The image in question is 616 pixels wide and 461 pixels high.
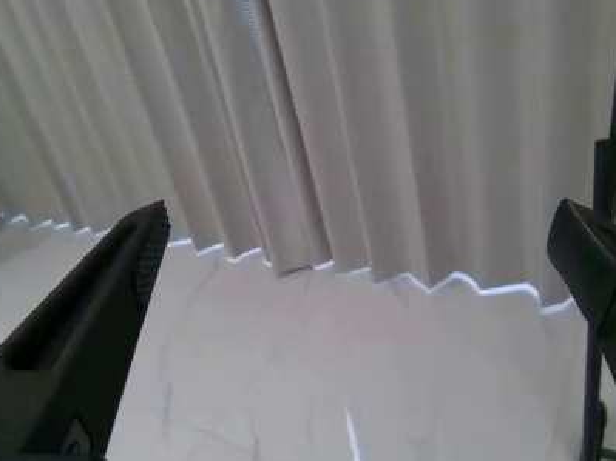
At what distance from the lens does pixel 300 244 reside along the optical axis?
1.925 m

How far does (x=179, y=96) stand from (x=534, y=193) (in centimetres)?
125.0

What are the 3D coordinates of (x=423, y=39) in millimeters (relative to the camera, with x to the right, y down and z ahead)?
(309, -509, 1321)

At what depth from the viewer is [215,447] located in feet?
4.455

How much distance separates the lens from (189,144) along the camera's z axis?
1.954 m

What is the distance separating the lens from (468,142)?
1417 millimetres

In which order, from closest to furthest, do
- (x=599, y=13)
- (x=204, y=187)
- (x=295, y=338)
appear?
(x=599, y=13) < (x=295, y=338) < (x=204, y=187)

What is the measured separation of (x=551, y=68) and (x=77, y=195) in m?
2.307

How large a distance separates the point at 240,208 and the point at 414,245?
2.426 ft

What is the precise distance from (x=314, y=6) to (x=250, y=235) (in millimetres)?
990

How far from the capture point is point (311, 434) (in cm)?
131.9

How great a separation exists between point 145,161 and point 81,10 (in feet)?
2.049

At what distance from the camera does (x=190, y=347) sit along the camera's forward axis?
5.714ft

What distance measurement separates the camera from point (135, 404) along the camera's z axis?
156.7 centimetres

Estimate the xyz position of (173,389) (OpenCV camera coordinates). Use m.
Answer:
(-0.426, 0.507, 1.599)

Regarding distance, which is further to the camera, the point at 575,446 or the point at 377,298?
the point at 377,298

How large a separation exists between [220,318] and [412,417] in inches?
32.30

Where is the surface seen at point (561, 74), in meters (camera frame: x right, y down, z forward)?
(0.618, -0.380, 1.200)

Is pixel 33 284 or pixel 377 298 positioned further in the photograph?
pixel 33 284

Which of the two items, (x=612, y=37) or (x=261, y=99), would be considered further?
(x=261, y=99)

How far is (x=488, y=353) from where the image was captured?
1.402 m

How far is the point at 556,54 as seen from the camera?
1.179m

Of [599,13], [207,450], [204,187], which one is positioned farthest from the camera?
[204,187]
